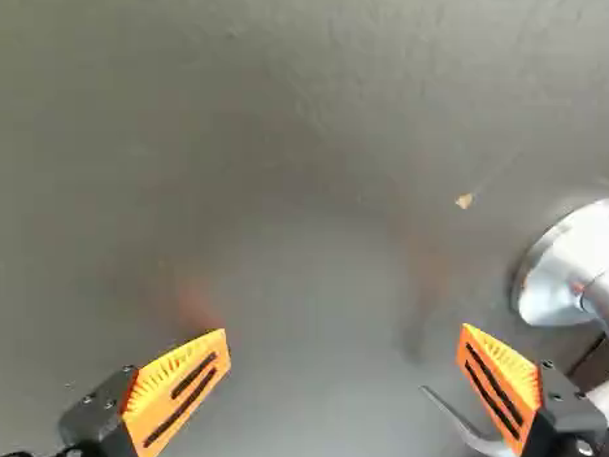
> How far off is the spot at x=513, y=353 from whoever took this picture?
Roughly 13.3 centimeters.
> Between the spot at x=574, y=426 and the spot at x=152, y=408, which is nearer the lens?
The spot at x=574, y=426, I think.
> the camera and the spot at x=218, y=352 less than 10 centimeters apart? Yes or no?
No
> What is the distance between the camera and the spot at x=149, y=394?
The depth is 12.2 centimeters.
> The spot at x=165, y=397 is further than the spot at x=114, y=425 by how much?
It's 2.0 centimeters farther away.
> The spot at x=513, y=353 and the spot at x=574, y=426: distance?
About 4.5 centimeters.
